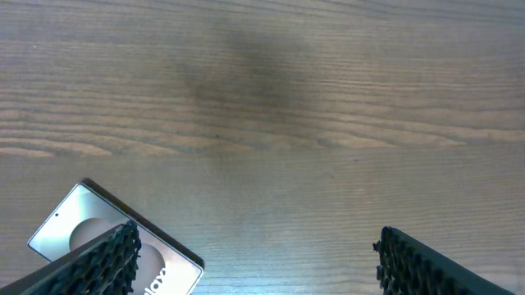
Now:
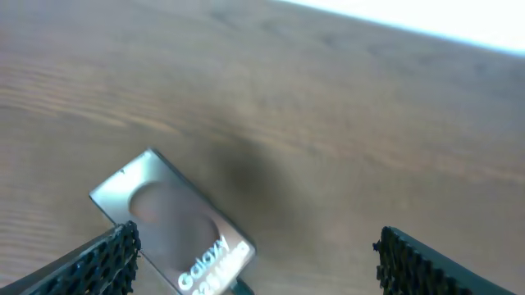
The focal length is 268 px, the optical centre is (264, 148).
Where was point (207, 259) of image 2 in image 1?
[156, 287]
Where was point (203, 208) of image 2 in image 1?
[146, 237]
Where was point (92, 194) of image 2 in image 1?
[30, 243]
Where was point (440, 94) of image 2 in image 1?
[421, 39]
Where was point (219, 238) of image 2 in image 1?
[165, 266]
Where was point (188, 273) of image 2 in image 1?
out of view
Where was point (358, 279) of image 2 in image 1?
[307, 278]
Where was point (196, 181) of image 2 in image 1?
[137, 206]
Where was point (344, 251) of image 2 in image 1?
[294, 253]
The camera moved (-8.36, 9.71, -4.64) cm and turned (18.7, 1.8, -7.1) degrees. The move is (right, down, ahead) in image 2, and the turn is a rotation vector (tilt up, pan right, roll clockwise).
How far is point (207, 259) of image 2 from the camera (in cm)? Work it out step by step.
Match in image 1: (156, 287)
Lens distortion: small
Corrected for the turn = (156, 287) rotated by (-18.7, -1.8, 7.1) degrees = (87, 409)
Shift in y = 409 - 259 = 150 px
Pixels from centre = 409 - 148 = 261 px
Depth = (focal length * move down - pixels from centre * move ahead) / shift = (268 * 9.71 - 261 * (-4.64)) / 150 = (2602.28 - (-1211.04)) / 150 = 3813.32 / 150 = 25.4 cm
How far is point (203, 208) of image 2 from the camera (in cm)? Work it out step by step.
Match in image 1: (146, 237)
Lens distortion: small
Corrected for the turn = (146, 237) rotated by (-18.7, -1.8, 7.1) degrees = (95, 332)
Shift in y = 332 - 208 = 124 px
Pixels from centre = 332 - 148 = 184 px
Depth = (focal length * move down - pixels from centre * move ahead) / shift = (268 * 9.71 - 184 * (-4.64)) / 124 = (2602.28 - (-853.76)) / 124 = 3456.04 / 124 = 27.9 cm
